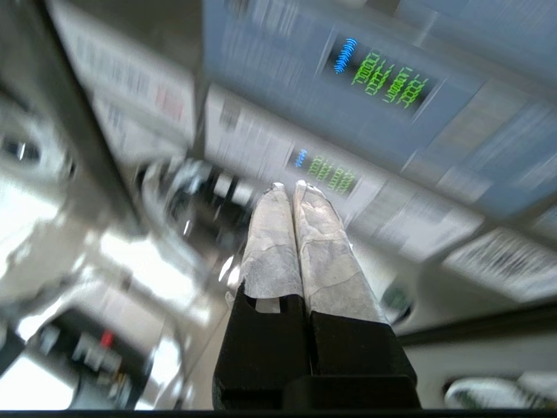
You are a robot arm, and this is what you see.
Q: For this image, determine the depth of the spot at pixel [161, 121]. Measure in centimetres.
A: Roughly 42.8 centimetres.
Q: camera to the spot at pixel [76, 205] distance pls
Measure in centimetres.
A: Roughly 108.5 centimetres.
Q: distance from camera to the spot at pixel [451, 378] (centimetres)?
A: Roughly 72.1 centimetres.
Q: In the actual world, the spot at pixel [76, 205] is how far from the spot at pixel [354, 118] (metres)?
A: Roughly 1.033 metres.
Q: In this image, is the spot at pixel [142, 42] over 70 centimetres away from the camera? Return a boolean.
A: False
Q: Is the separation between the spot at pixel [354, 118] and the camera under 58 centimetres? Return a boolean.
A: True
